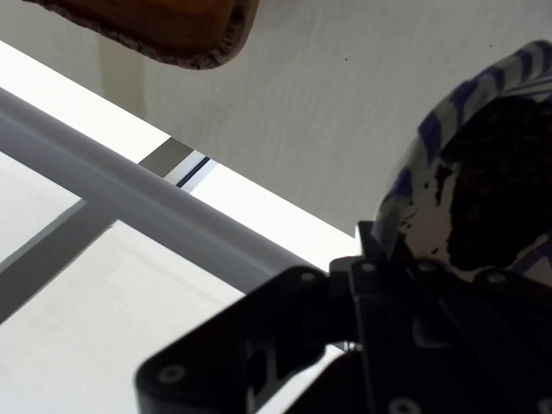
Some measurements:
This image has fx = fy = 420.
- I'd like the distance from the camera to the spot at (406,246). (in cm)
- 14.2 centimeters
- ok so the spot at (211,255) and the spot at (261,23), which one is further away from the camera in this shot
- the spot at (211,255)
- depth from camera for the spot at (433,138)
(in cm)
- 12.8 centimeters
